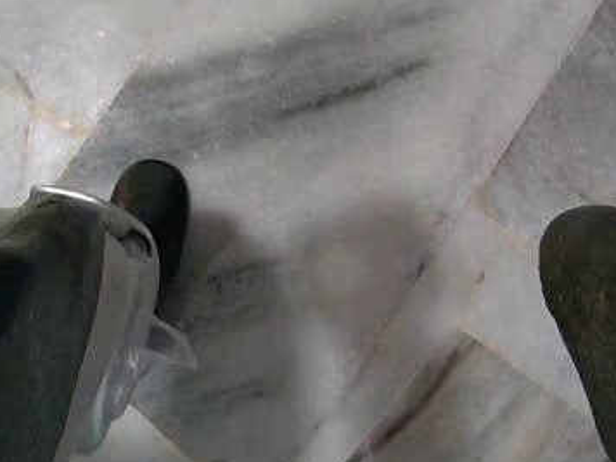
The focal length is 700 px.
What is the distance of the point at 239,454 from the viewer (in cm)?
65.6

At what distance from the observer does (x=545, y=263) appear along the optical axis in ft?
0.338

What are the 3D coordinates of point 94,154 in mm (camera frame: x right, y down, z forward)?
(-190, -67, 605)

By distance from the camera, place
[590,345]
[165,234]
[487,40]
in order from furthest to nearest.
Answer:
[487,40]
[165,234]
[590,345]

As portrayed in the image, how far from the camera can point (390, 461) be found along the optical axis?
681 mm

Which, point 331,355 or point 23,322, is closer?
point 23,322

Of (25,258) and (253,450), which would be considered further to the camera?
(253,450)

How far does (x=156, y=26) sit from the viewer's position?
1.975 ft

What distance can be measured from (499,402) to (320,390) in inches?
6.84

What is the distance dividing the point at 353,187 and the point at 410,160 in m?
0.059

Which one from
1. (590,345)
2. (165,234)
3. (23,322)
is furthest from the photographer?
(165,234)

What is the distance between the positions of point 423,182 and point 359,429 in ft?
0.783

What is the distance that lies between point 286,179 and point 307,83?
8.8cm

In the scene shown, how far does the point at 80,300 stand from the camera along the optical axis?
0.090 metres

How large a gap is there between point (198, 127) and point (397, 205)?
0.196 meters

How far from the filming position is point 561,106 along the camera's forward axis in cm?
67.5

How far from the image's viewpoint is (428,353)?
26.54 inches

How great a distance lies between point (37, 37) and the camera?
58.8 cm

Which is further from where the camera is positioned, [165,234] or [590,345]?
[165,234]

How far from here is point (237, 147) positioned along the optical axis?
623 millimetres

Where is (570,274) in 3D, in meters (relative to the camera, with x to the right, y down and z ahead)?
(0.035, 0.006, 0.096)

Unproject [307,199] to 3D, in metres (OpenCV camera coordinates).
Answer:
(-0.002, -0.028, 0.637)

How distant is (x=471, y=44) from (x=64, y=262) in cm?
61.8
